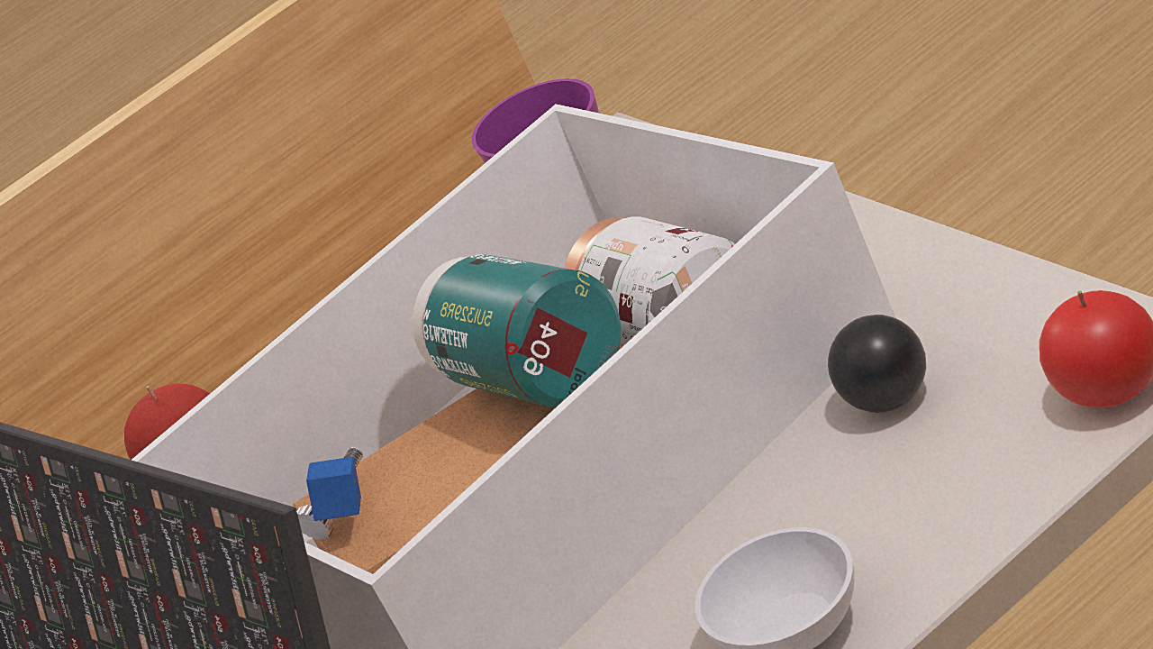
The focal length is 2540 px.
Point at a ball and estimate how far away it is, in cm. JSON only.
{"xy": [876, 363], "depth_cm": 144.2}
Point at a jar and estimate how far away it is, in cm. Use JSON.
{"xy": [515, 326], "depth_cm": 146.2}
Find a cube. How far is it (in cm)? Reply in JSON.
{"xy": [333, 489], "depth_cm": 147.4}
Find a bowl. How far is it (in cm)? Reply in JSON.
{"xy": [777, 591], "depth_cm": 137.7}
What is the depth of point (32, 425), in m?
1.853
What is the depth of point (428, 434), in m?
1.558
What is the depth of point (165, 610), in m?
1.354
